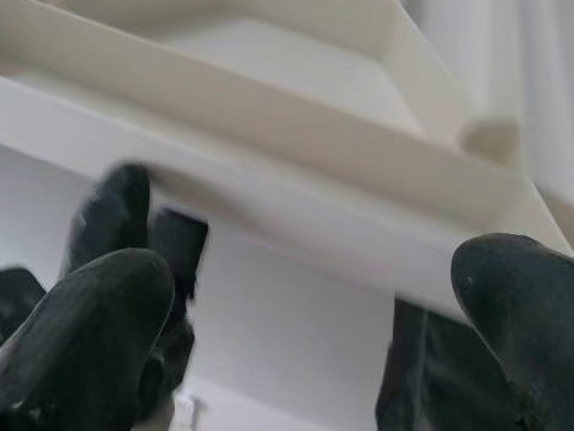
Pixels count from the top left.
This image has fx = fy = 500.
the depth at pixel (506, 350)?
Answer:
8 centimetres.
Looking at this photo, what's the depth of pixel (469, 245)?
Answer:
10 centimetres.
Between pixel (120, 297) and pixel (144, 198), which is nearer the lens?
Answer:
Pixel (120, 297).
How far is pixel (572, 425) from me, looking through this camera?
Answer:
7 centimetres.
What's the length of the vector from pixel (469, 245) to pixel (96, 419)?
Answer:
7 centimetres.
